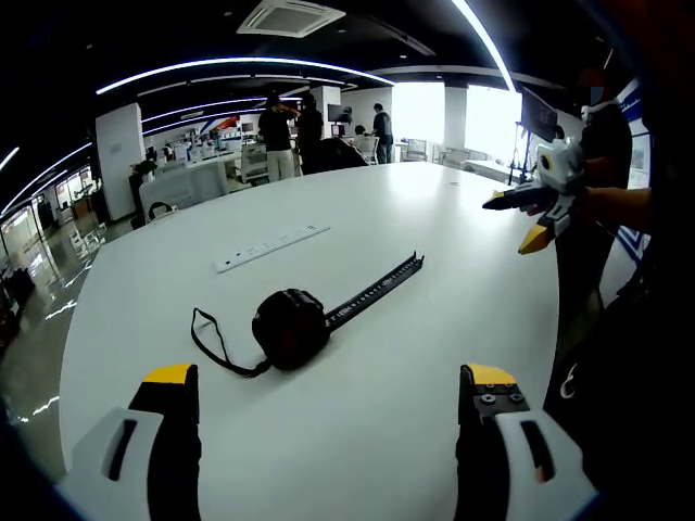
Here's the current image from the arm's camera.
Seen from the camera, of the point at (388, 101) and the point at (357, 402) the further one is the point at (388, 101).
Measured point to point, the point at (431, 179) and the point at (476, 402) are 1.299 m apart.
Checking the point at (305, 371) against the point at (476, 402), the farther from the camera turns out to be the point at (305, 371).
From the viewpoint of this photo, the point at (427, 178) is 1.180 m away.
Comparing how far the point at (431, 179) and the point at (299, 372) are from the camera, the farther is the point at (431, 179).
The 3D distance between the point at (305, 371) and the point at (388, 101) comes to 6.971 m.
